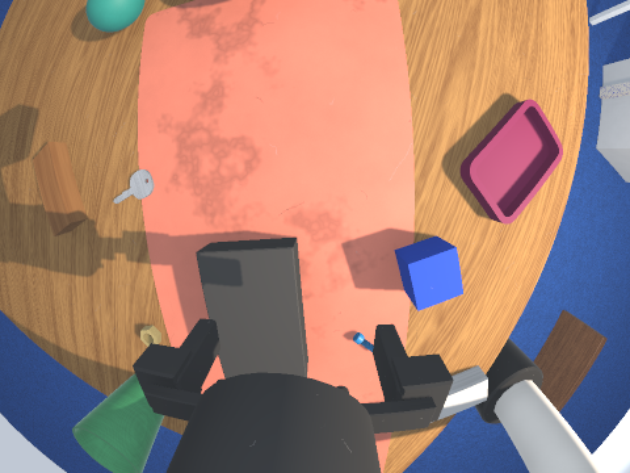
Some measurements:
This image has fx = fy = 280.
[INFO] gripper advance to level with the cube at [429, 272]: 0.059 m
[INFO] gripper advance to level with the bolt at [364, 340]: 0.087 m
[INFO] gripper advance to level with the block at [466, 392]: 0.066 m
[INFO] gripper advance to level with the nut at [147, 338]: 0.090 m
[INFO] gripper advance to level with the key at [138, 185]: 0.097 m
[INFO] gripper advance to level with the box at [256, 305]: 0.065 m
